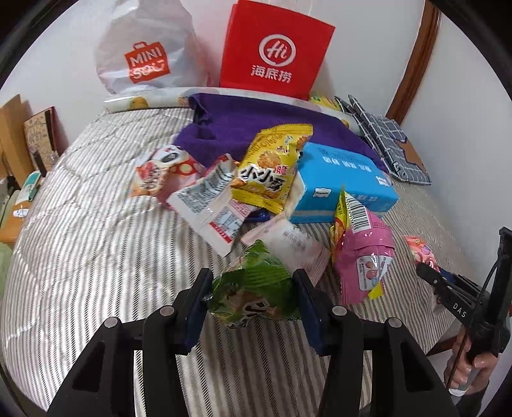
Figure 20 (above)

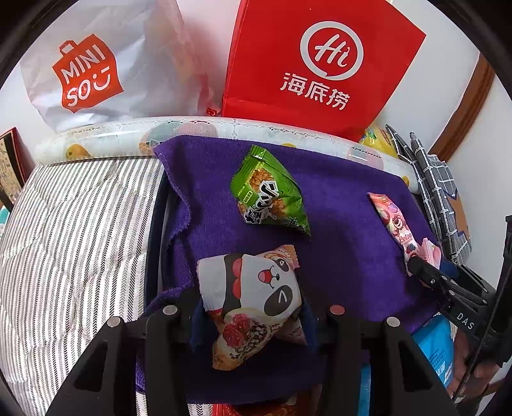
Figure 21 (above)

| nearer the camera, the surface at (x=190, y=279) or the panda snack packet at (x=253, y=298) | the panda snack packet at (x=253, y=298) |
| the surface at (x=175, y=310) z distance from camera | 2.9in |
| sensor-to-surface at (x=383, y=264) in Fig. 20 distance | 5.6in |
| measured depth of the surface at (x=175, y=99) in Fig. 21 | 7.1in |
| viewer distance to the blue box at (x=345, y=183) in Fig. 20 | 7.0in |
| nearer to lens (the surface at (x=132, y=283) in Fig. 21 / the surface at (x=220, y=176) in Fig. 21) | the surface at (x=132, y=283) in Fig. 21 |
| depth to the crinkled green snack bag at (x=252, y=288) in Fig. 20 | 3.4in |
